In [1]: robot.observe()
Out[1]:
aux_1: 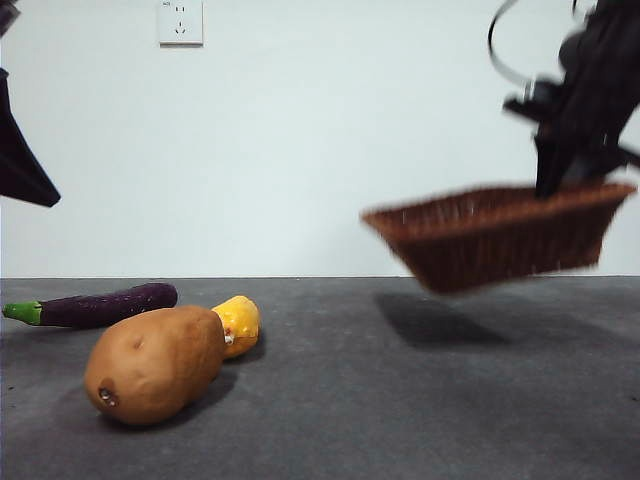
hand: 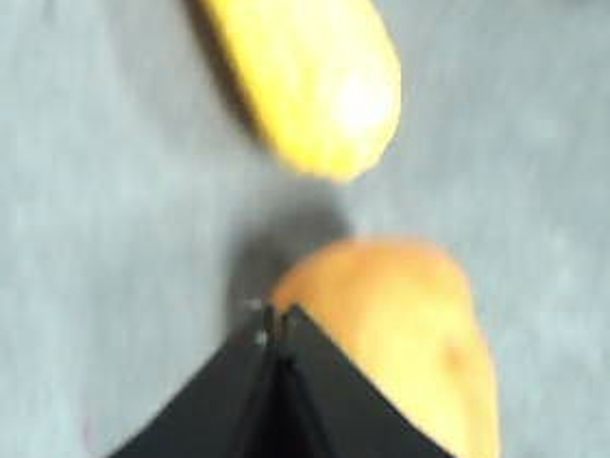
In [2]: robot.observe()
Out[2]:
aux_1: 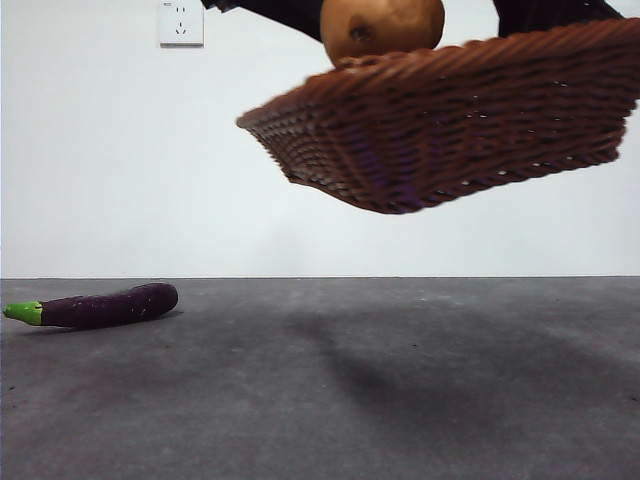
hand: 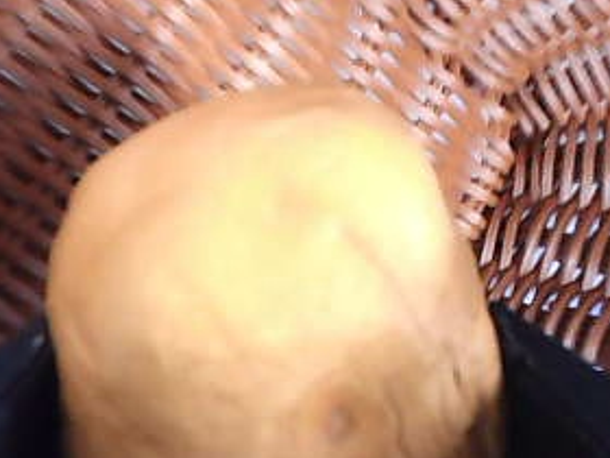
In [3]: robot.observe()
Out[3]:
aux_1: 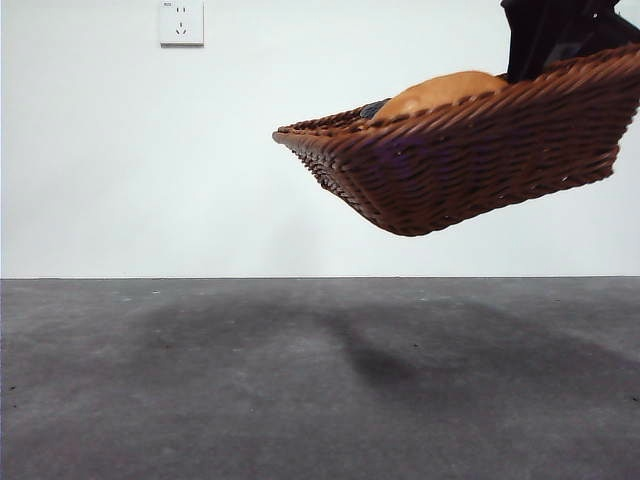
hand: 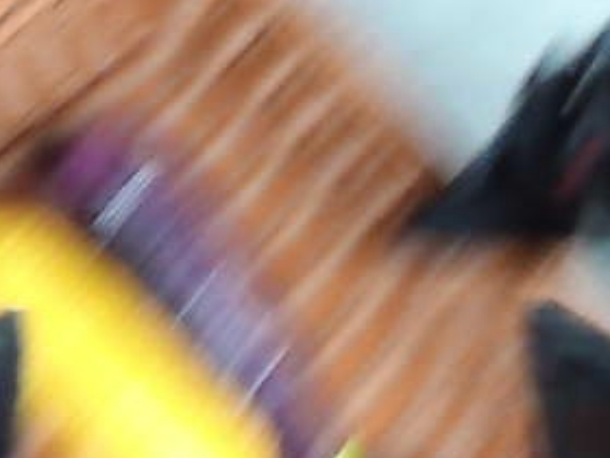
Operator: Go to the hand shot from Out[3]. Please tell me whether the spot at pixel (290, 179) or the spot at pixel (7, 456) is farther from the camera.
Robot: The spot at pixel (290, 179).
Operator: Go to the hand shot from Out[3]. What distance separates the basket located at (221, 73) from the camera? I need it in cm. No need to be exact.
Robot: About 50 cm.
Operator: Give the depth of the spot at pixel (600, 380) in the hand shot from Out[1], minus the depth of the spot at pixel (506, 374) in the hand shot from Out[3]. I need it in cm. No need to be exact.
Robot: -11 cm.
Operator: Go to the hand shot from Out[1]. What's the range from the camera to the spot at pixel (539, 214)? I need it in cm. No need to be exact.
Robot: About 36 cm.
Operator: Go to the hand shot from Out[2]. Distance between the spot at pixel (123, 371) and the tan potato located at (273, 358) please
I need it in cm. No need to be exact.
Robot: About 2 cm.
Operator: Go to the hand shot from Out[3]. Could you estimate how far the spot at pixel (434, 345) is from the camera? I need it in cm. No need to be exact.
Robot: About 46 cm.
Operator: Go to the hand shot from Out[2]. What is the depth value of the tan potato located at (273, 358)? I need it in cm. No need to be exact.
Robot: About 12 cm.
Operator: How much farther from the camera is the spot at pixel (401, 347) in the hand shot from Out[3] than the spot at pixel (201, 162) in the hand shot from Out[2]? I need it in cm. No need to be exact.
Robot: 33 cm.
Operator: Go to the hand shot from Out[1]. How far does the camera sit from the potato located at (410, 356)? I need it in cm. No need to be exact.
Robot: About 24 cm.
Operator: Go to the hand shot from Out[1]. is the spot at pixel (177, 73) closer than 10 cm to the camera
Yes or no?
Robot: No.
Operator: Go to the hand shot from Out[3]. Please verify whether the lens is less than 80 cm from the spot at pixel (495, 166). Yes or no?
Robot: Yes.
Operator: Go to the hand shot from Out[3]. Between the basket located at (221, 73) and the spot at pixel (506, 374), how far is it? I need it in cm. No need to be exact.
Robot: About 20 cm.
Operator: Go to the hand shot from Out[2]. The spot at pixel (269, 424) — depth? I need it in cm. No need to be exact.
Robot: About 12 cm.
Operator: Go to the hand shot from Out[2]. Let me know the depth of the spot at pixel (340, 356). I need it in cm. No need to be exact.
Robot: About 12 cm.
